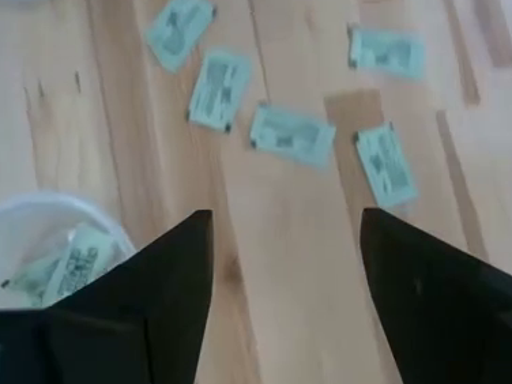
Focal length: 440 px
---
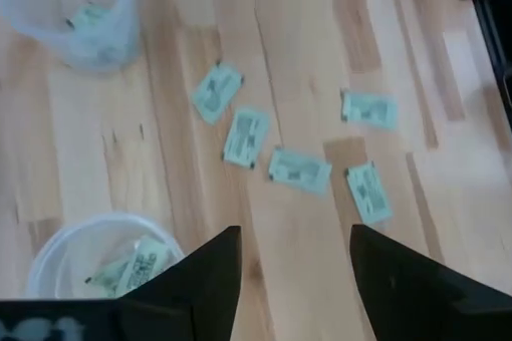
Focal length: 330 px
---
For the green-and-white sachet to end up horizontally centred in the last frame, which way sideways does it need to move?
Left.
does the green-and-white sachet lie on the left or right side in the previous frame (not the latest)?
Right.
